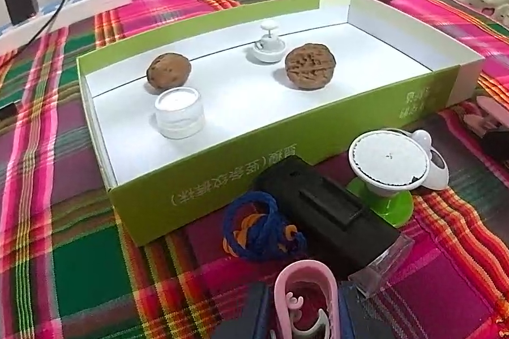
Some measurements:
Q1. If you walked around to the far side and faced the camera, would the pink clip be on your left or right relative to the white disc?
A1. right

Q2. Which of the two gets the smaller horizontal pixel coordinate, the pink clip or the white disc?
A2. the pink clip

